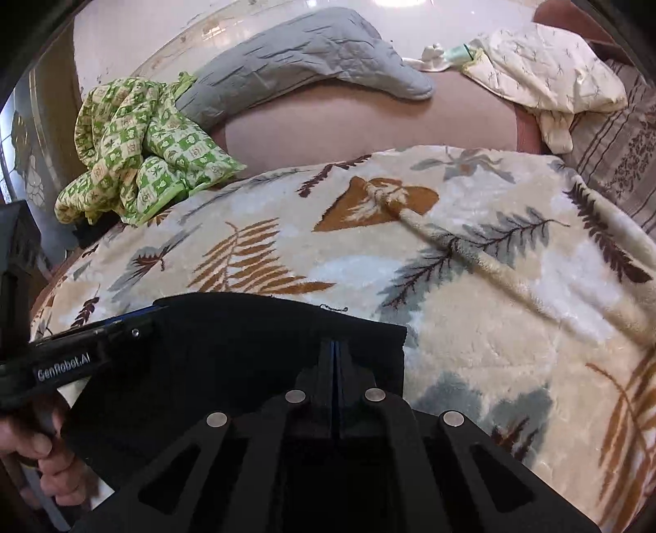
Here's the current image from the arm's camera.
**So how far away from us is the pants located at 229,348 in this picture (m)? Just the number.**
0.151

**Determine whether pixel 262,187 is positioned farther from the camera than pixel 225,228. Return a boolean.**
True

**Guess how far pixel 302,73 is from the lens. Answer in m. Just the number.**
0.346

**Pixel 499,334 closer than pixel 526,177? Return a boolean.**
True

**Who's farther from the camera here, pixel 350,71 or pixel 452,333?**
pixel 350,71

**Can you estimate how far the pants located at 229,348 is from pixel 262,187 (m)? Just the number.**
0.306

